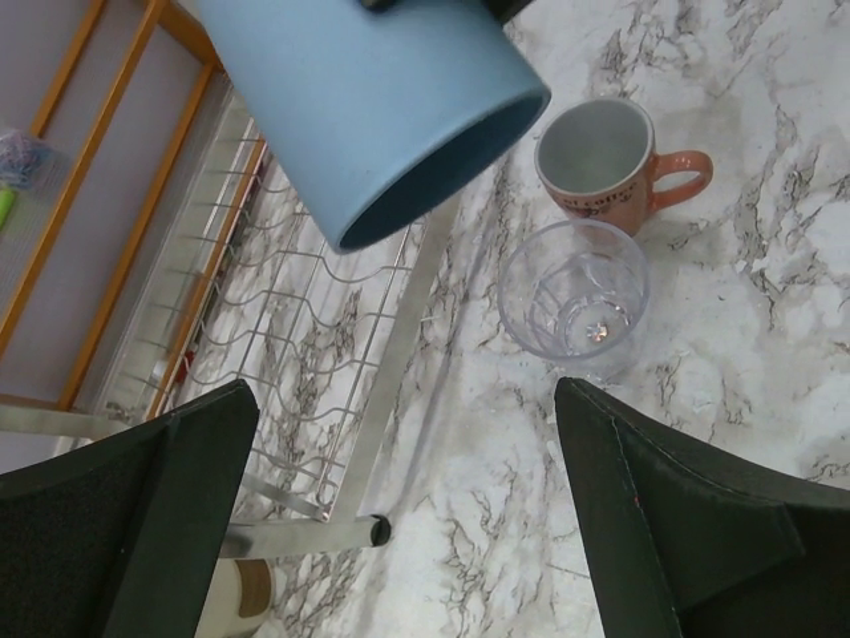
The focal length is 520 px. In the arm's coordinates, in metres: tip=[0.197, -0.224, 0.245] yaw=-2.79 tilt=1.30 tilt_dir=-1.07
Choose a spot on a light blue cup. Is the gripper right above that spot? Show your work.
Light blue cup: at (385, 109)
Going straight down, the gripper lands at: (581, 473)
Offset right in the picture ≈ 0.021 m (measured in the arm's xy plane; from this camera angle, the point appears left of the landing spot)
Offset up in the picture ≈ 0.053 m
Picture right, in the arm's axes = (cos(yaw), sin(yaw)) = (cos(-2.79), sin(-2.79)) = (-0.939, -0.344)
Picture up, in the arm's axes = (-sin(yaw), cos(yaw)) = (0.344, -0.939)
Move = offset right × picture right + offset up × picture up = 0.021 × (-0.939, -0.344) + 0.053 × (0.344, -0.939) = (-0.001, -0.057) m
New position = tip + move = (0.197, -0.224) + (-0.001, -0.057) = (0.196, -0.281) m
Length of the move = √((-0.001)² + (-0.057)²) = 0.057 m
Lined up (within 0.02 m)? 0.057 ≥ 0.02, so no
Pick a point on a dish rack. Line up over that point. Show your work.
Dish rack: at (279, 313)
Going straight down, the gripper lands at: (581, 473)
Offset right in the picture ≈ -0.272 m
Offset up in the picture ≈ 0.167 m
Picture right, in the arm's axes = (cos(yaw), sin(yaw)) = (cos(-2.79), sin(-2.79)) = (-0.939, -0.344)
Picture up, in the arm's axes = (-sin(yaw), cos(yaw)) = (0.344, -0.939)
Move = offset right × picture right + offset up × picture up = -0.272 × (-0.939, -0.344) + 0.167 × (0.344, -0.939) = (0.313, -0.063) m
New position = tip + move = (0.197, -0.224) + (0.313, -0.063) = (0.510, -0.287) m
Length of the move = √(0.313² + (-0.063)²) = 0.319 m
Lined up already (within 0.02 m)? 0.319 ≥ 0.02, so no
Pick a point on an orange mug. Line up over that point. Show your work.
Orange mug: at (600, 166)
Going straight down, the gripper lands at: (581, 473)
Offset right in the picture ≈ 0.048 m
Offset up in the picture ≈ 0.182 m
Picture right, in the arm's axes = (cos(yaw), sin(yaw)) = (cos(-2.79), sin(-2.79)) = (-0.939, -0.344)
Picture up, in the arm's axes = (-sin(yaw), cos(yaw)) = (0.344, -0.939)
Move = offset right × picture right + offset up × picture up = 0.048 × (-0.939, -0.344) + 0.182 × (0.344, -0.939) = (0.018, -0.187) m
New position = tip + move = (0.197, -0.224) + (0.018, -0.187) = (0.215, -0.411) m
Length of the move = √(0.018² + (-0.187)²) = 0.188 m
Lined up already (within 0.02 m)? 0.188 ≥ 0.02, so no
